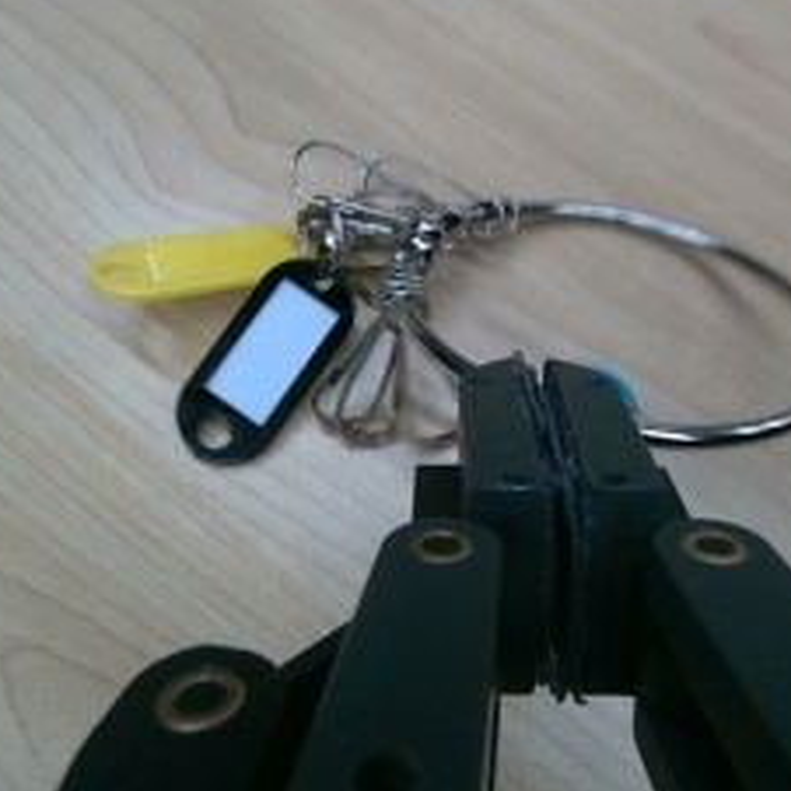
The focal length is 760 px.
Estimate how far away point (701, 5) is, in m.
0.212
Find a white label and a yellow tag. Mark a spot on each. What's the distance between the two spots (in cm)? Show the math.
White label: pixel (271, 351), depth ≈ 16.2 cm
Yellow tag: pixel (211, 260), depth ≈ 16.8 cm
Difference in the image plane ≈ 2.5 cm
Depth difference = 16.8 − 16.2 = 0.6 cm
Distance = √(difference in the image plane² + depth difference²) = √(2.5² + 0.6²) = 2.6 cm
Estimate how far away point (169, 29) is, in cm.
20.3
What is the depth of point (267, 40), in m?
0.203
